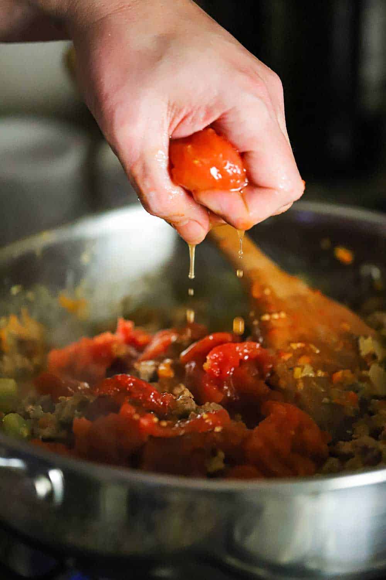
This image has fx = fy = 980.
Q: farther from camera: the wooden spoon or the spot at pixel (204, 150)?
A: the wooden spoon
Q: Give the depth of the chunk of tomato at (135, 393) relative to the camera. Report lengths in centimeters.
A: 63.9 centimeters
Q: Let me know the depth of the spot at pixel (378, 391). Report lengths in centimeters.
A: 70.1 centimeters
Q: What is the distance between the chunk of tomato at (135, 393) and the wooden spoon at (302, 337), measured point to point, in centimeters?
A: 16.9 centimeters
